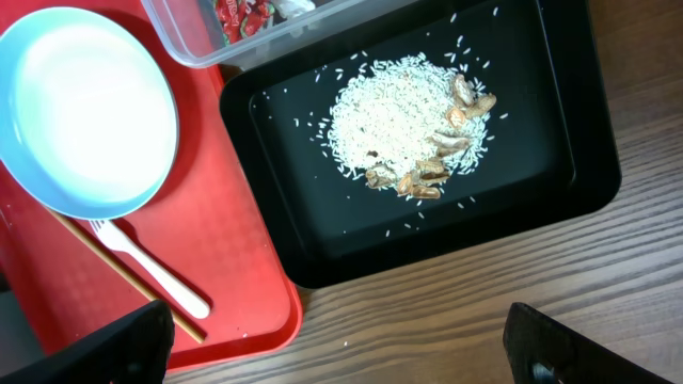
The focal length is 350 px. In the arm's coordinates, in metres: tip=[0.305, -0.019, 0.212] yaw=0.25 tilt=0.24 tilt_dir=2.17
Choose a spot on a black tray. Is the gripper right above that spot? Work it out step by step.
Black tray: at (544, 180)
Spot straight below the gripper: (359, 181)
Error right in the image ≈ 0.156 m
Error up in the image ≈ 0.005 m
Image right, in the arm's axes = (cos(yaw), sin(yaw)) = (cos(0.25), sin(0.25)) = (0.969, 0.247)
Image up, in the arm's axes = (-sin(yaw), cos(yaw)) = (-0.247, 0.969)
Move = error right × image right + error up × image up = 0.156 × (0.969, 0.247) + 0.005 × (-0.247, 0.969) = (0.150, 0.043) m
New position = tip + move = (0.305, -0.019) + (0.150, 0.043) = (0.455, 0.024) m
Distance to move = √(0.150² + 0.043²) = 0.156 m
Lined up (within 0.02 m)? 0.156 ≥ 0.02, so no
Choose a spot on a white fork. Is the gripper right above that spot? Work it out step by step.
White fork: at (112, 236)
Spot straight below the gripper: (359, 181)
Error right in the image ≈ -0.244 m
Error up in the image ≈ -0.062 m
Image right, in the arm's axes = (cos(yaw), sin(yaw)) = (cos(0.25), sin(0.25)) = (0.969, 0.247)
Image up, in the arm's axes = (-sin(yaw), cos(yaw)) = (-0.247, 0.969)
Move = error right × image right + error up × image up = -0.244 × (0.969, 0.247) + (-0.062) × (-0.247, 0.969) = (-0.221, -0.120) m
New position = tip + move = (0.305, -0.019) + (-0.221, -0.120) = (0.084, -0.139) m
Distance to move = √((-0.221)² + (-0.120)²) = 0.251 m
Lined up (within 0.02 m)? 0.251 ≥ 0.02, so no
